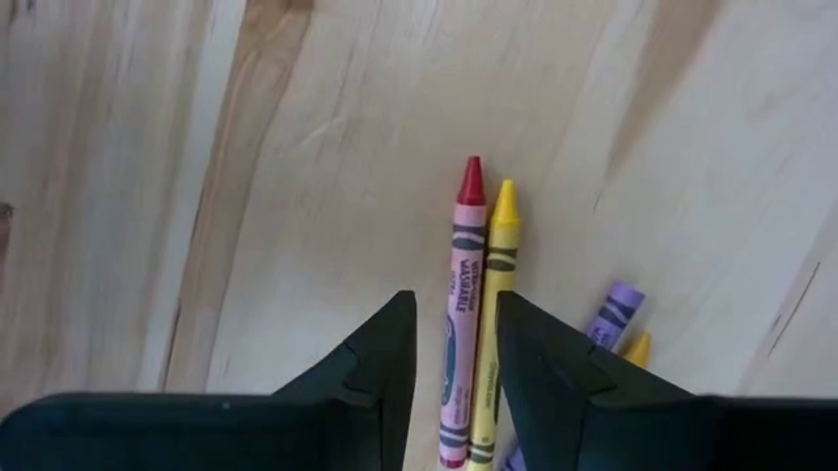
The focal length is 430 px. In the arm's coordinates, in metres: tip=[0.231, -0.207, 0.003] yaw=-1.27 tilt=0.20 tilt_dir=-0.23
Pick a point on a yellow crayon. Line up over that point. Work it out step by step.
Yellow crayon: at (496, 276)
Going straight down, the gripper lands at: (456, 305)
Offset right in the picture ≈ 0.011 m
Offset up in the picture ≈ 0.008 m
Picture right, in the arm's axes = (cos(yaw), sin(yaw)) = (cos(-1.27), sin(-1.27)) = (0.296, -0.955)
Picture up, in the arm's axes = (-sin(yaw), cos(yaw)) = (0.955, 0.296)
Move = offset right × picture right + offset up × picture up = 0.011 × (0.296, -0.955) + 0.008 × (0.955, 0.296) = (0.011, -0.008) m
Goal = tip + move = (0.231, -0.207) + (0.011, -0.008) = (0.242, -0.215) m
Distance to move = √(0.011² + (-0.008)²) = 0.014 m
Lined up before moving (within 0.02 m)? 0.014 < 0.02, so yes
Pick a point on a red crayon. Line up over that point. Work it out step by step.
Red crayon: at (465, 263)
Going straight down, the gripper lands at: (456, 305)
Offset right in the picture ≈ 0.002 m
Offset up in the picture ≈ 0.012 m
Picture right, in the arm's axes = (cos(yaw), sin(yaw)) = (cos(-1.27), sin(-1.27)) = (0.296, -0.955)
Picture up, in the arm's axes = (-sin(yaw), cos(yaw)) = (0.955, 0.296)
Move = offset right × picture right + offset up × picture up = 0.002 × (0.296, -0.955) + 0.012 × (0.955, 0.296) = (0.012, 0.002) m
Goal = tip + move = (0.231, -0.207) + (0.012, 0.002) = (0.243, -0.205) m
Distance to move = √(0.012² + 0.002²) = 0.012 m
Lined up before moving (within 0.02 m)? 0.012 < 0.02, so yes
